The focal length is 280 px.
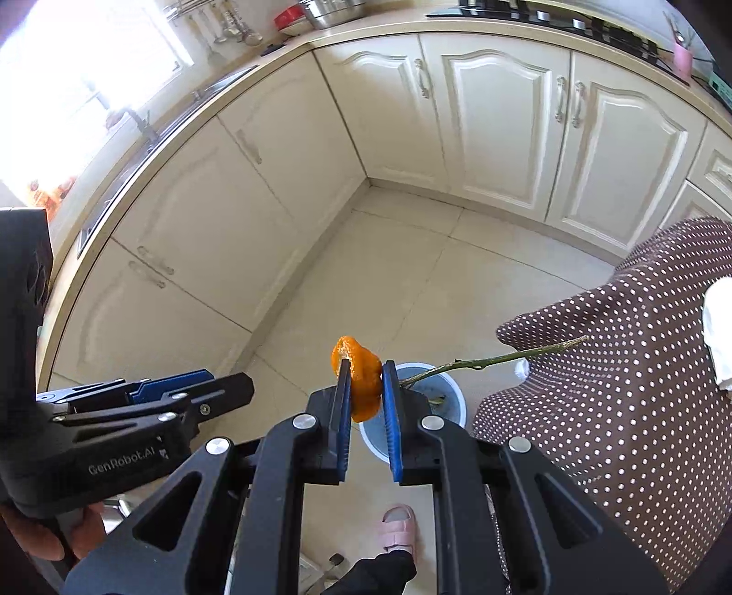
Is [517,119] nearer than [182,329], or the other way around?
[517,119]

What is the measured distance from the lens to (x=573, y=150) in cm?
56.0

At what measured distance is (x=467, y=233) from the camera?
3.460 ft

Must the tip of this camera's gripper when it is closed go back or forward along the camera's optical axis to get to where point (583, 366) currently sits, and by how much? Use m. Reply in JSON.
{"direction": "forward", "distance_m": 0.106}

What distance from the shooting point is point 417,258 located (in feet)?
3.524

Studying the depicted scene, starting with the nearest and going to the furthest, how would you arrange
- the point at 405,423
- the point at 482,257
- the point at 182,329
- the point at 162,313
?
the point at 405,423 < the point at 162,313 < the point at 182,329 < the point at 482,257

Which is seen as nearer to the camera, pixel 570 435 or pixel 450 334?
pixel 570 435

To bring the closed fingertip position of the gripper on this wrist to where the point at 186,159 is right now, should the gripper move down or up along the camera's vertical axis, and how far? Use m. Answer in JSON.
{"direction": "up", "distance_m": 0.397}

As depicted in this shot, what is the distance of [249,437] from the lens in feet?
3.084

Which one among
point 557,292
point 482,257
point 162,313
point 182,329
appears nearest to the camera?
point 162,313

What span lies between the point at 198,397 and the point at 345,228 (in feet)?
3.941

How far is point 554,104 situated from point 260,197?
92.2 cm

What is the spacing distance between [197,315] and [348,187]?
81.9cm

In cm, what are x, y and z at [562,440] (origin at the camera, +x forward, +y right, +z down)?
(20.0, 19.2, 14.0)

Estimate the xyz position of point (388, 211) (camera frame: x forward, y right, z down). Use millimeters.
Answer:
(1226, 102, -379)

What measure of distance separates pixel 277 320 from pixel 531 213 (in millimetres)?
1089

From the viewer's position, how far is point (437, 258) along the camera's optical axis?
3.443ft

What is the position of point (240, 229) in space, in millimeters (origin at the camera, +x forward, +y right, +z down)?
(821, -397, -211)

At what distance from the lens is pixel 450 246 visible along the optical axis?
1.052m

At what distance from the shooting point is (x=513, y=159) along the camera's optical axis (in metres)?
0.739

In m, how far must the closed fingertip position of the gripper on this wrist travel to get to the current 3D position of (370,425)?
0.587

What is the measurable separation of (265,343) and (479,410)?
90.2 centimetres

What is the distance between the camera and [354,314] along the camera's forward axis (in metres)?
1.049

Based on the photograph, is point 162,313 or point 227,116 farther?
point 162,313

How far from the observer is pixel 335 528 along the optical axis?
703 mm

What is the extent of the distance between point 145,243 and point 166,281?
0.439 ft

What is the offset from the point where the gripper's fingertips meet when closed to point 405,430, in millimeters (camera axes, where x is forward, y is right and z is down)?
(-55, 10, 2)
